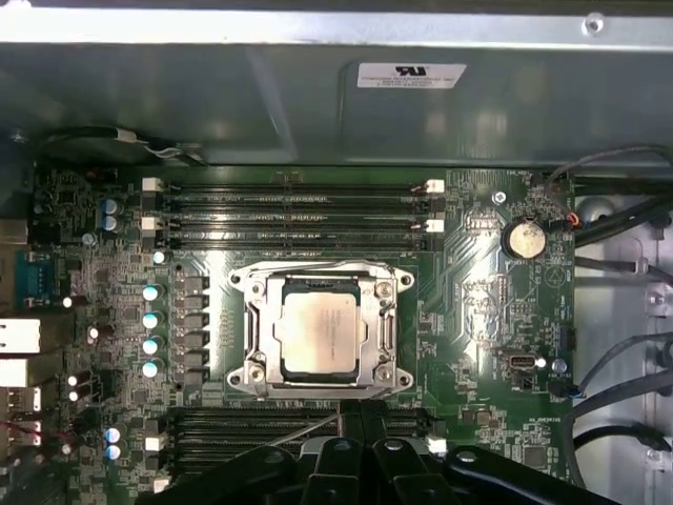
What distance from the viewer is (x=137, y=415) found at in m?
0.234

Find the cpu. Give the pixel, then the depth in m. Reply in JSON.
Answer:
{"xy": [321, 335], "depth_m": 0.227}

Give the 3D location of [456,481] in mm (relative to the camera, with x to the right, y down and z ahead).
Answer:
(31, 56, 104)

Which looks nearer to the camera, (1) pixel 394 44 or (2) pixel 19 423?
(1) pixel 394 44

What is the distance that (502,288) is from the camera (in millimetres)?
236

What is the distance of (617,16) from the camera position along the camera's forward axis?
0.278 feet

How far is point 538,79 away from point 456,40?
56 mm

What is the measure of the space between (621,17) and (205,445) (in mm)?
250

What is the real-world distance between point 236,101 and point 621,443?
0.940 ft

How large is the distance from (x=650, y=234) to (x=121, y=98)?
0.293 m

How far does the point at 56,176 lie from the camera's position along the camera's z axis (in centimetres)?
23.4

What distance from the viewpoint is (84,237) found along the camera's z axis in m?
0.231

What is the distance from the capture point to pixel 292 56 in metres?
0.113

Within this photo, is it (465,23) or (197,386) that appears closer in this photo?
(465,23)

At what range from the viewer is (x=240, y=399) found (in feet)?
0.770

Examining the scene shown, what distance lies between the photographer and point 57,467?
0.233 m

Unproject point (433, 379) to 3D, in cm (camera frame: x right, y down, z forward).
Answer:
(5.6, 6.8, 23.6)

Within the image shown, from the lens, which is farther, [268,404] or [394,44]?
[268,404]

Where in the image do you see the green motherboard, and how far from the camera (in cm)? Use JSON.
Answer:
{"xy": [478, 315], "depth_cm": 23.6}
